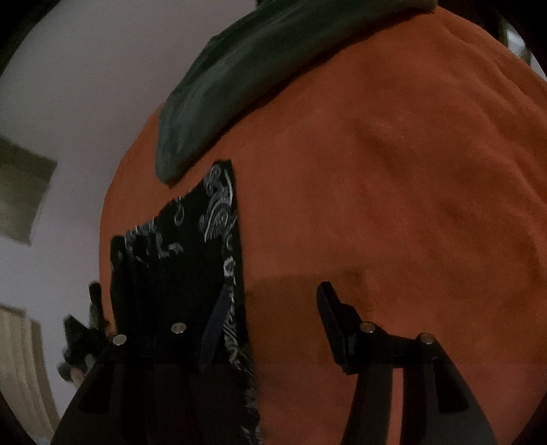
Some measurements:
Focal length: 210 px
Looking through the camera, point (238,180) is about 21.3 cm away.
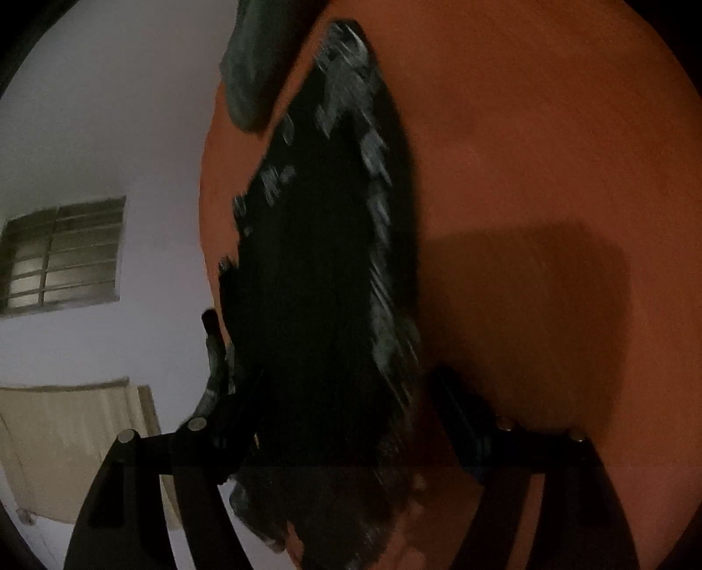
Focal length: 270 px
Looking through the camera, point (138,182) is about 92.9 cm away.
